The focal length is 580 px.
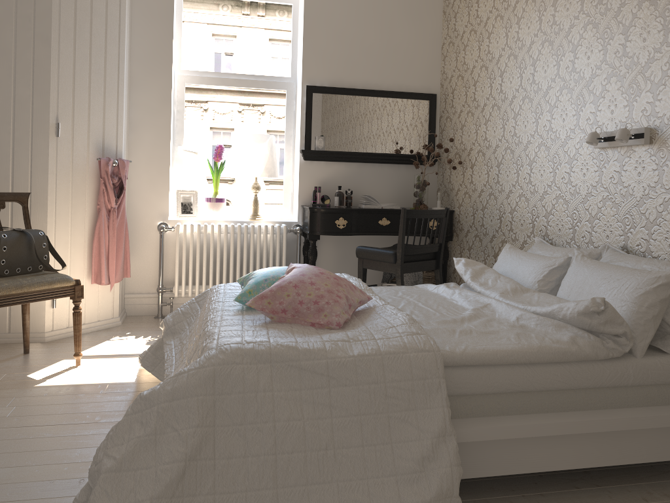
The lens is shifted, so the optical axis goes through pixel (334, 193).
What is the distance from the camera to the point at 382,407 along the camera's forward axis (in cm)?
164

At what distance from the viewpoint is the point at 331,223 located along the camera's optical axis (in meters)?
4.04

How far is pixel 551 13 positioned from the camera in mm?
3146

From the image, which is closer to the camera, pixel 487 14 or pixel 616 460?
pixel 616 460

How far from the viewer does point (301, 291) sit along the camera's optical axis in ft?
6.60

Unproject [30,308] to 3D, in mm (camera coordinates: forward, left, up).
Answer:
(3422, 1805, -680)

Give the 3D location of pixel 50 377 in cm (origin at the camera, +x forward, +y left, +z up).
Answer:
(283, 140, -90)

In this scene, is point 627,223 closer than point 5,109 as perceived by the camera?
Yes

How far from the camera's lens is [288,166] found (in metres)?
4.63

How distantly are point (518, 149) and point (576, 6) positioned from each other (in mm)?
865

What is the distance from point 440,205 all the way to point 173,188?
2.05 meters

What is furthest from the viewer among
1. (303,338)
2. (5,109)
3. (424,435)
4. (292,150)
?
(292,150)

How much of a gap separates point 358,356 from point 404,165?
9.89ft

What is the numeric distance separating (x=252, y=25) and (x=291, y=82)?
541 mm

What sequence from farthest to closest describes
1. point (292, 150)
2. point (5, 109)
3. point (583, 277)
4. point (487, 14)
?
point (292, 150), point (487, 14), point (5, 109), point (583, 277)

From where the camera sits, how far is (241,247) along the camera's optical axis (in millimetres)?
4323

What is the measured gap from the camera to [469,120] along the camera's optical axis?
13.5 ft

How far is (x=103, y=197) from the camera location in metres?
3.66

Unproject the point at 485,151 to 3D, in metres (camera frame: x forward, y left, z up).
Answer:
(3.85, -1.01, 0.28)

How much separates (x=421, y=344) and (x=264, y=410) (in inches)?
19.8

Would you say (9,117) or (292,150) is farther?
(292,150)

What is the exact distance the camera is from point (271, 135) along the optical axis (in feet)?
14.3

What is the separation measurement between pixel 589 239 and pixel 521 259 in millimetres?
338
